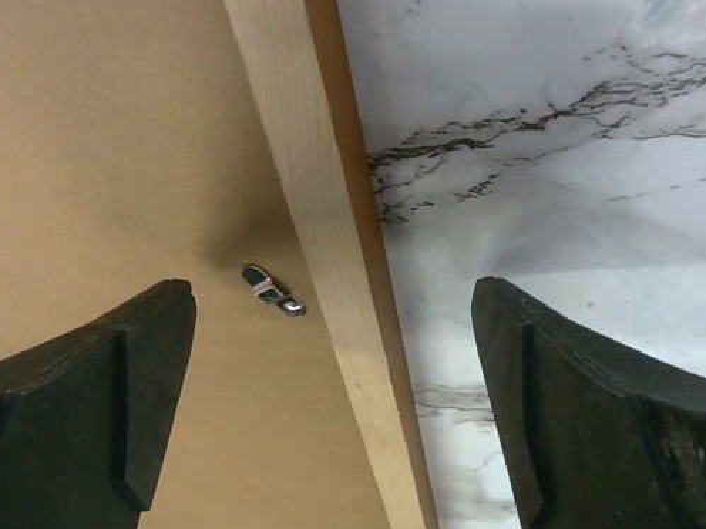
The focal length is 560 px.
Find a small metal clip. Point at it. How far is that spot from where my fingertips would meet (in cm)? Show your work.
Where the fingertips would meet: at (332, 291), depth ≈ 14.9 cm
Small metal clip: at (255, 275), depth ≈ 16.3 cm
Ahead = object depth - fingertip depth = 16.3 - 14.9 = 1.4 cm
Right of the fingertips ≈ -2.3 cm
Down from the fingertips ≈ -0.3 cm
Distance = √(ahead² + right² + down²) = √(1.4² + (-2.3)² + (-0.3)²) = 2.7 cm
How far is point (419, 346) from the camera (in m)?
0.183
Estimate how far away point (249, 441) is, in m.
0.229
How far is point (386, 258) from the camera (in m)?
0.159
